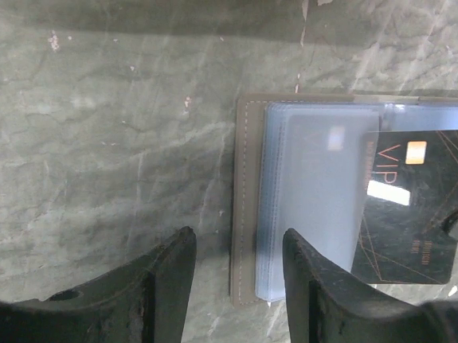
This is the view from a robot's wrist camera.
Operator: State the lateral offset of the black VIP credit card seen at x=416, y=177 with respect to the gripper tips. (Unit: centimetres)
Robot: Right: 8.7cm
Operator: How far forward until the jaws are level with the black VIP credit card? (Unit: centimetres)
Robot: 3.2cm
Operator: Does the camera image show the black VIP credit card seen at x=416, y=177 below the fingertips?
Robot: No
